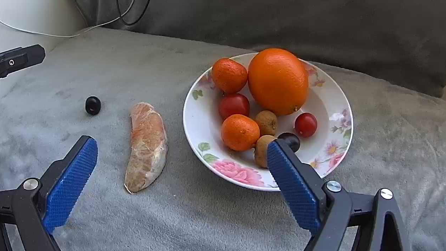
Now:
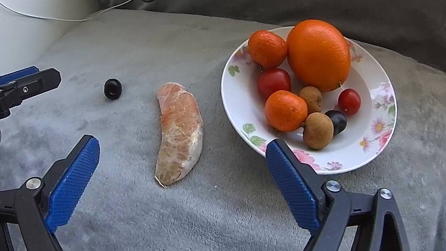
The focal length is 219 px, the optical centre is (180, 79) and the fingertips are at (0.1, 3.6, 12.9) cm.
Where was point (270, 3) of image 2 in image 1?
[243, 27]
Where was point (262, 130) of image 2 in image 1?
[217, 149]
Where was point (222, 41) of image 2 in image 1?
[194, 64]
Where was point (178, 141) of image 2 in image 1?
[143, 154]
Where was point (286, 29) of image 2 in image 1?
[250, 55]
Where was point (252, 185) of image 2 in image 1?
[206, 196]
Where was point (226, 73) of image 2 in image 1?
[190, 97]
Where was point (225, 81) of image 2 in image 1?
[187, 104]
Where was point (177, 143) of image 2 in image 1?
[142, 156]
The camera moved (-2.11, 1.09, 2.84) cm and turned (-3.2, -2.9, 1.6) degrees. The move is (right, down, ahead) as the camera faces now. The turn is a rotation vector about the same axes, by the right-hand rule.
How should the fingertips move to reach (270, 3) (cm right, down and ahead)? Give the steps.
Match in image 1: (243, 27)
Lens distortion: too large to triangulate
Depth by eye ≈ 29.5 cm
Right of the camera ≈ 13.6 cm
Down from the camera ≈ -11.3 cm
From the fingertips = (right, down, depth) - fingertips = (13.6, -11.3, 29.5) - (0.1, 3.6, 12.9) = (13.5, -14.9, 16.6) cm
Between the fingers? no
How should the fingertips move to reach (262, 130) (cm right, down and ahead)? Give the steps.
Match in image 1: (217, 149)
Lens distortion: too large to triangulate
Depth by eye ≈ 16.4 cm
Right of the camera ≈ 6.7 cm
Down from the camera ≈ 4.2 cm
From the fingertips = (right, down, depth) - fingertips = (6.7, 4.2, 16.4) - (0.1, 3.6, 12.9) = (6.6, 0.6, 3.5) cm
Between the fingers? no
